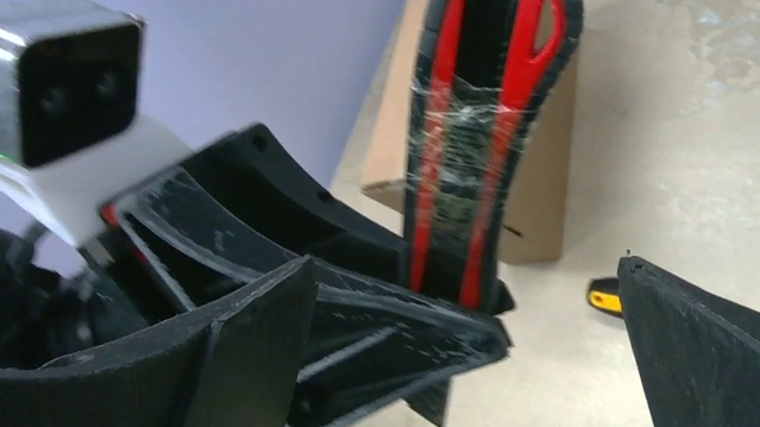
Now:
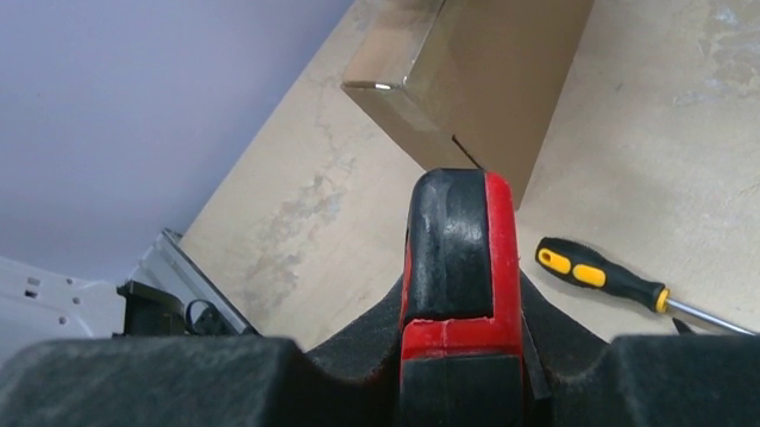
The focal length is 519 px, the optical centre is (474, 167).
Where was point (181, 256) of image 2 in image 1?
hidden
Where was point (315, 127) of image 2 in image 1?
hidden
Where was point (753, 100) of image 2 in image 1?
[757, 91]
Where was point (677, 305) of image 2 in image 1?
hidden
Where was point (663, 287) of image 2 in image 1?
hidden
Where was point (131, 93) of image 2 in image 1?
hidden
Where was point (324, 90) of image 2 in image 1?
[356, 188]
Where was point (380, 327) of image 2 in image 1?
on the gripper
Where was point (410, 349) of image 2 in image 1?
on the gripper
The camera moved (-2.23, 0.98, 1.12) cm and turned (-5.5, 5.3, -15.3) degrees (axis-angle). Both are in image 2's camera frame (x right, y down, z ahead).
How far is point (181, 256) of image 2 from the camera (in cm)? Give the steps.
In image 1: hidden, so can't triangulate
Depth by eye ≈ 66.0 cm
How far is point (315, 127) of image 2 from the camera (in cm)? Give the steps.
In image 1: hidden, so can't triangulate
Depth by eye ≈ 66.2 cm
